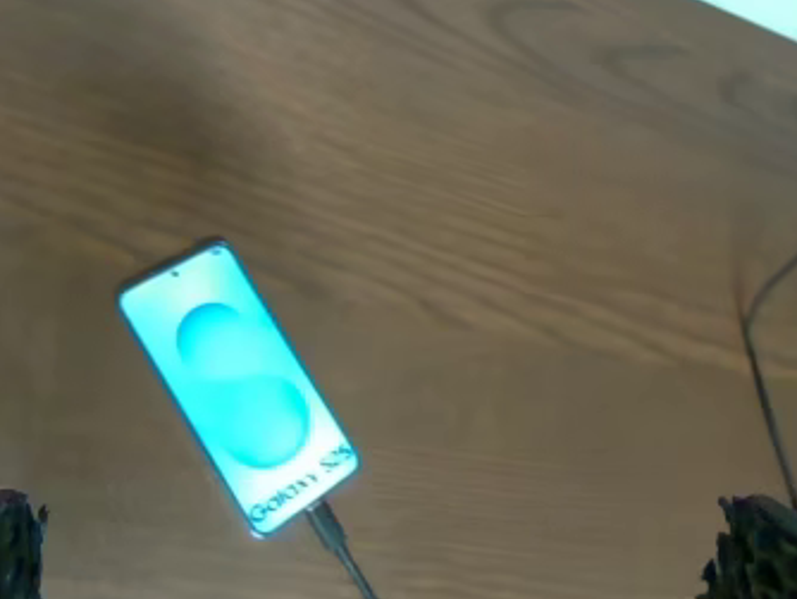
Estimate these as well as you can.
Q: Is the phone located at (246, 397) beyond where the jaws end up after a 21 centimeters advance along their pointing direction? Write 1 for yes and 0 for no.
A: 1
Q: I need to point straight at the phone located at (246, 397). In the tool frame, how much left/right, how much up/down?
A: Move 6.9 centimeters to the left and 16.9 centimeters down.
